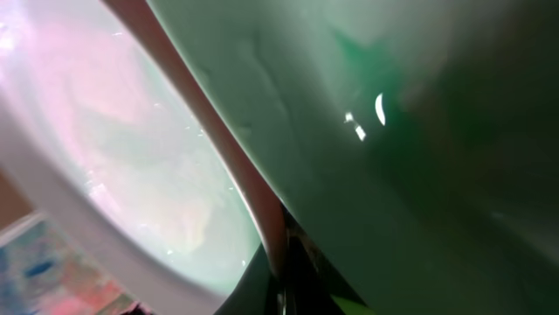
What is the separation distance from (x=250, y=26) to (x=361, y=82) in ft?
0.111

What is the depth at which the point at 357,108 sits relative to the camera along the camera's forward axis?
0.078 meters

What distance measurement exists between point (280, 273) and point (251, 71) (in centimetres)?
5.6

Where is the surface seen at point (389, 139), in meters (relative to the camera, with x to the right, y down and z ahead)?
(0.031, -0.005, 0.077)

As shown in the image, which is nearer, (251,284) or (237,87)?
(251,284)

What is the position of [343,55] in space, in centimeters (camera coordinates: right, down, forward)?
(1.8, -2.6, 7.4)

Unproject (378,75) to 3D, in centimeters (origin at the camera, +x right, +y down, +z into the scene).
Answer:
(2.6, -2.1, 7.2)

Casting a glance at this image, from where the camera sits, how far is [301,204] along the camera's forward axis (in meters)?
0.089

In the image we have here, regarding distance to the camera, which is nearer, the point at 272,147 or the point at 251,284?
the point at 251,284

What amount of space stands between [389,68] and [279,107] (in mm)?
31

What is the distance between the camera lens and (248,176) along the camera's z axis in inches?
3.50

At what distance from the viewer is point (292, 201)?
0.090 m

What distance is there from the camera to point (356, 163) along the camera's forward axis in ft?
0.269

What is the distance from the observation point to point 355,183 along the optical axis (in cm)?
8.3

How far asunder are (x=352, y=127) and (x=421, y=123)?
0.058 ft

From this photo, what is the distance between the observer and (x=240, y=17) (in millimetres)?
77

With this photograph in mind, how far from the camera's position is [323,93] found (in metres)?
0.080

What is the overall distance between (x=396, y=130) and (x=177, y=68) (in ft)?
0.221

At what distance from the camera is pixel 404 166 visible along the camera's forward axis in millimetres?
78
